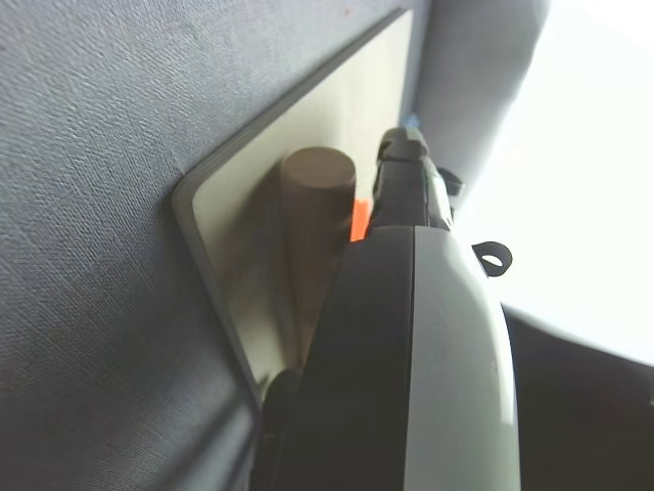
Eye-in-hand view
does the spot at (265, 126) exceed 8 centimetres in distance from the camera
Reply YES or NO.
YES
